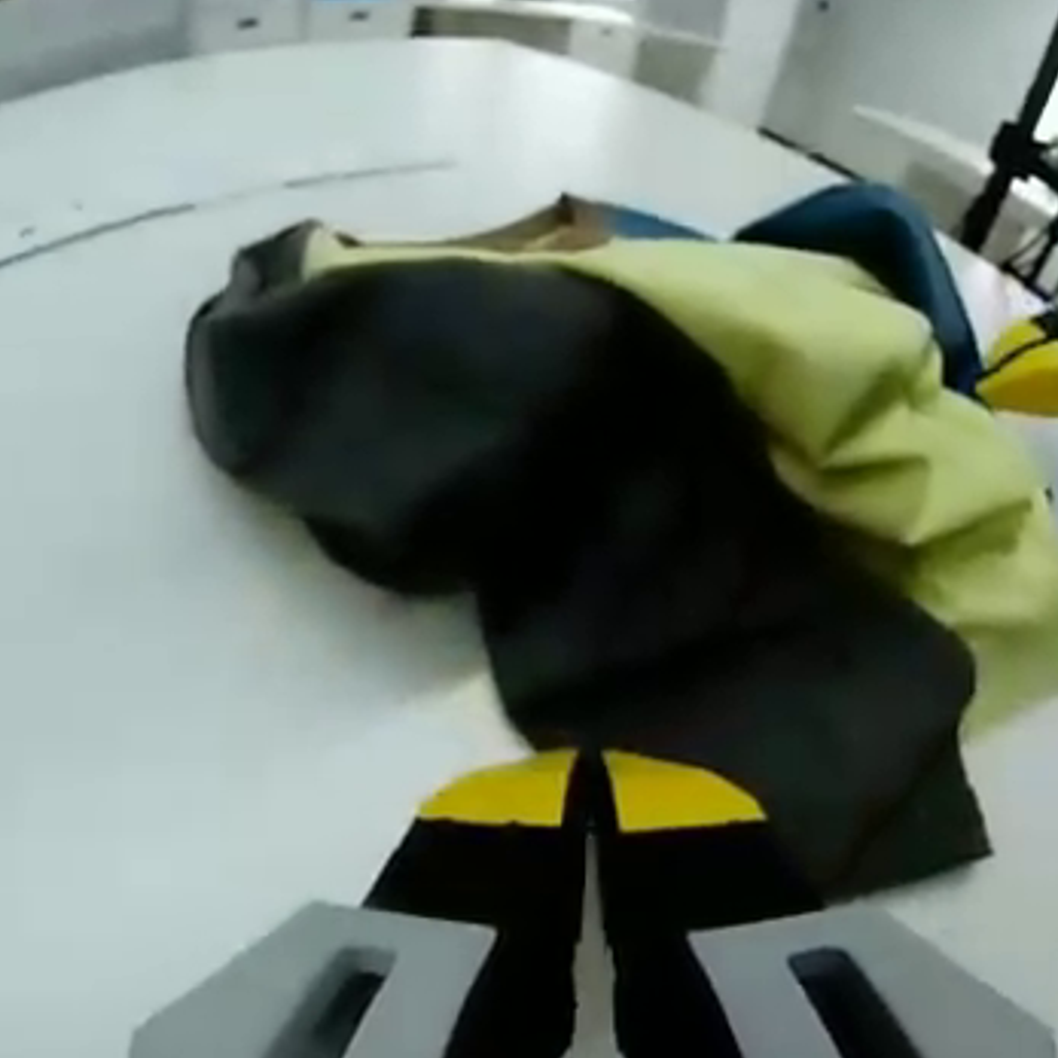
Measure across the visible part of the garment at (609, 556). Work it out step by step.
Actual size ≈ 8.4 cm
Edges: (497, 683), (742, 407)
Size in pixels = √((742 - 497)² + (683 - 407)²) = 369 px
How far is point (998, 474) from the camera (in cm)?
15.2
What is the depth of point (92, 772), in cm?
9.6
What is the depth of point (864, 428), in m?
0.146
